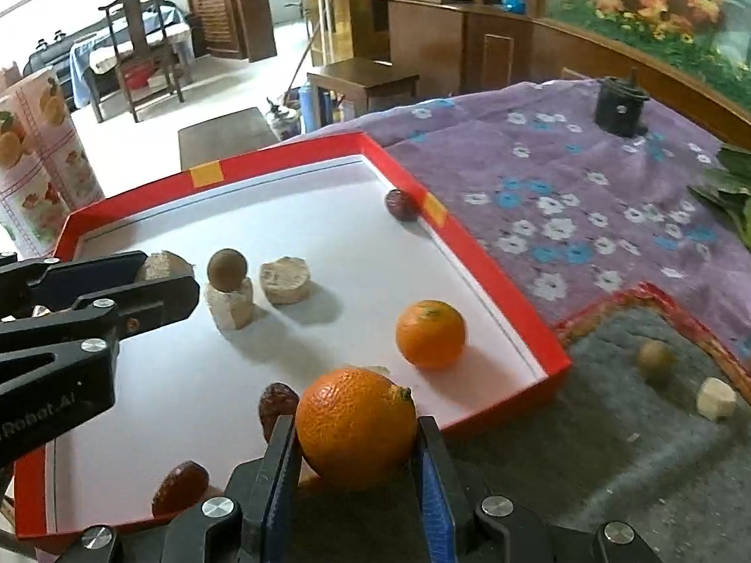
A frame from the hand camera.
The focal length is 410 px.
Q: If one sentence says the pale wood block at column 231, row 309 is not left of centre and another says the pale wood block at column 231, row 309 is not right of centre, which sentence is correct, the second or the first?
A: The second
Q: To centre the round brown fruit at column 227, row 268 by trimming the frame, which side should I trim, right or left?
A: Right
